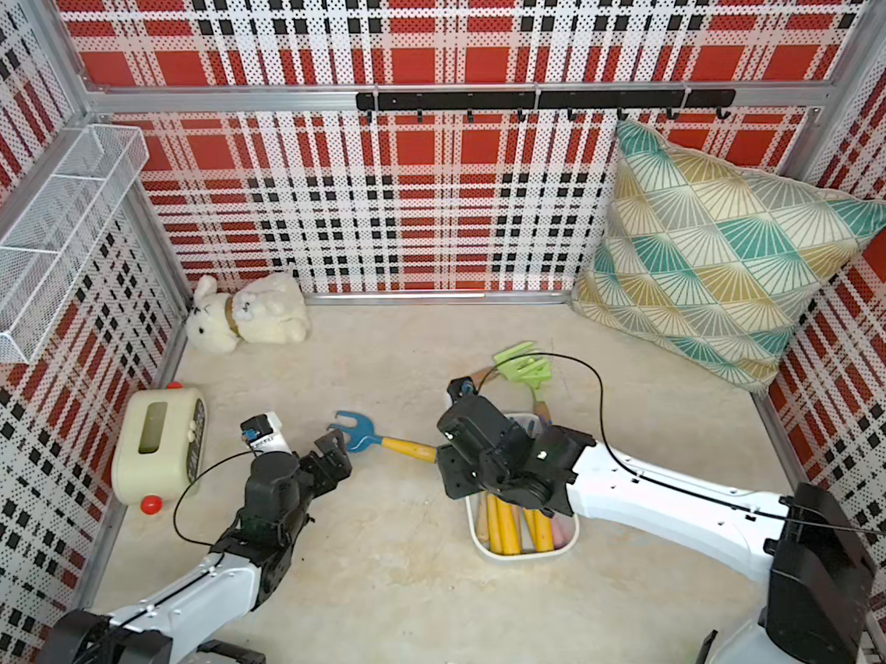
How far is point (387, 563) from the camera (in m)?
0.88
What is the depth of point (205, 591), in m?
0.55
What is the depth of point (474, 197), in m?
1.11
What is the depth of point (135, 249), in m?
1.11
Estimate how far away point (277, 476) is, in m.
0.67
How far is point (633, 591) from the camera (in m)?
0.86
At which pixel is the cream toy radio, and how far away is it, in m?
(158, 453), 0.889 m
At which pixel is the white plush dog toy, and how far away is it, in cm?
(273, 308), 106.7 cm
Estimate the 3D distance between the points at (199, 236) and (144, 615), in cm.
85.3
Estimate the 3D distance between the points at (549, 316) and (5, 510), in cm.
98.5
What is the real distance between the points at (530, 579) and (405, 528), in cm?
20.7
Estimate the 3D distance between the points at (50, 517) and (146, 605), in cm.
47.4
